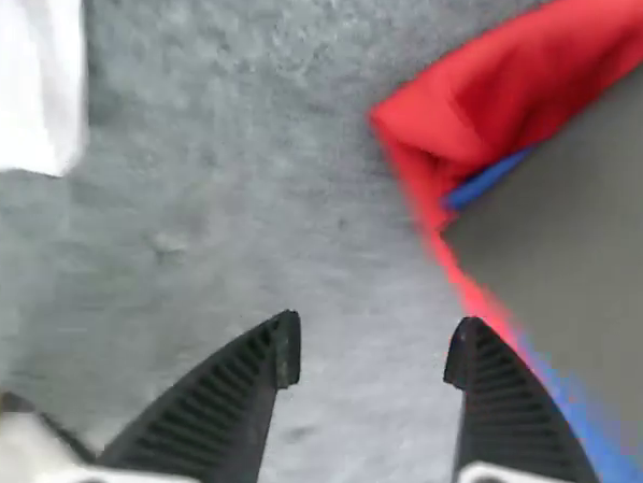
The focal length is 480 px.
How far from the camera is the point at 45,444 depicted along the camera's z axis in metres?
0.19

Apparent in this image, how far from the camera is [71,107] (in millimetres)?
164

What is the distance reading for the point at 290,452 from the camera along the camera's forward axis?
0.22 m

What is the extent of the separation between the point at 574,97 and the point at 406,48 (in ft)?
0.21

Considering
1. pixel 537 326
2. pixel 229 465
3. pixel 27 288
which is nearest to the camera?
pixel 229 465

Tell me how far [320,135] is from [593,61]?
0.10 m

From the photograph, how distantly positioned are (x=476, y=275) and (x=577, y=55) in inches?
3.48

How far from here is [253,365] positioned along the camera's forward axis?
109 mm

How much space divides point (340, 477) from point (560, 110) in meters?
0.19

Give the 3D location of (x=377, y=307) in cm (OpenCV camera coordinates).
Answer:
(2.4, 2.8, 20.5)

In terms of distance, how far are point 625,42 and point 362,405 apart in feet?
0.58

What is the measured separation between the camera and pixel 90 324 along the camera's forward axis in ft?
0.61

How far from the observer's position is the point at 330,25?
0.17 metres

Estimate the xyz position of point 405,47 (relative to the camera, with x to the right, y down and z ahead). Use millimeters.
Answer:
(30, -70, 175)

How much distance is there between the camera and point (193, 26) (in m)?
0.16

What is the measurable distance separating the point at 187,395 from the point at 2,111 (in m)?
0.12

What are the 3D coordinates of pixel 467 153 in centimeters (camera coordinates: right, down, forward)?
(5.1, -3.1, 16.9)

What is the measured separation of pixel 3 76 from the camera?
0.16m

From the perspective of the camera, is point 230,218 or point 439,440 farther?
point 439,440

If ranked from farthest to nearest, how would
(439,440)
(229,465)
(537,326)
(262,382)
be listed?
(439,440) > (537,326) > (262,382) > (229,465)

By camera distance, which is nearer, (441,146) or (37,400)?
(441,146)

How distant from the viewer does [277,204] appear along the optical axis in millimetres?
185
